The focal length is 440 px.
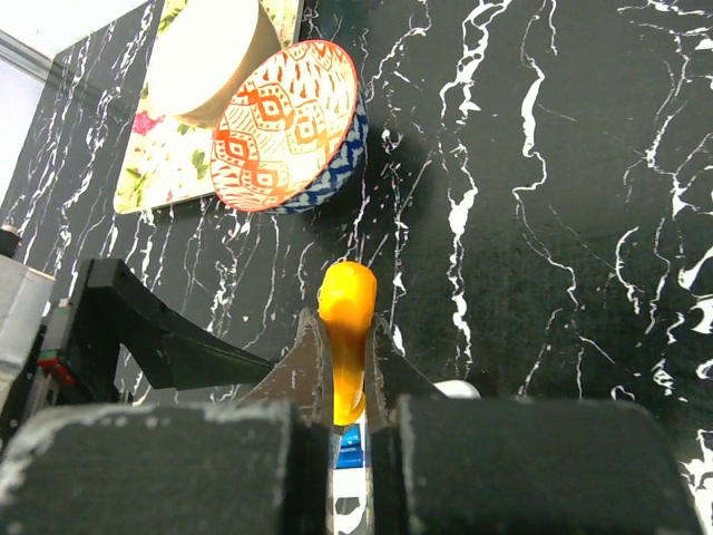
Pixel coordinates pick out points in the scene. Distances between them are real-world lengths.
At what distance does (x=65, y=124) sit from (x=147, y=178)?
0.285m

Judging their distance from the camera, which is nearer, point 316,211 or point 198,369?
point 198,369

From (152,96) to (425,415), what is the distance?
376 mm

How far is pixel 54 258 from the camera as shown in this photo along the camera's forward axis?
20.03 inches

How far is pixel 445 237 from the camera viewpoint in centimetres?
25.0

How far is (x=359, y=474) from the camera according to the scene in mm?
220

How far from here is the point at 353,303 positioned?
122 millimetres

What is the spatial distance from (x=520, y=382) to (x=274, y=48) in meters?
0.281

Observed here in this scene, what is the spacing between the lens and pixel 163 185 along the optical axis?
41.7 centimetres

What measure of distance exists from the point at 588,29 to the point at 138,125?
1.392 ft

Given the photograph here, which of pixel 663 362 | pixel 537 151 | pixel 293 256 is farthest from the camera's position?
pixel 293 256

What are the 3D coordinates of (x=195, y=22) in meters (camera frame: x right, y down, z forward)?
(-0.130, -0.195, 0.338)

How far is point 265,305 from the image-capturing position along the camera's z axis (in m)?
0.308

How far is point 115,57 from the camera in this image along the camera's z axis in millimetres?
577

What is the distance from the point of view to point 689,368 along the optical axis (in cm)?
17.6

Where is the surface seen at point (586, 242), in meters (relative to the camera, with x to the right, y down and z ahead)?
(0.109, -0.014, 0.209)

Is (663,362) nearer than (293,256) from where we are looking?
Yes

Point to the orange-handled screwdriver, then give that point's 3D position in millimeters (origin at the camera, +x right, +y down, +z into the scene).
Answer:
[348, 336], at (-4, 18, 127)
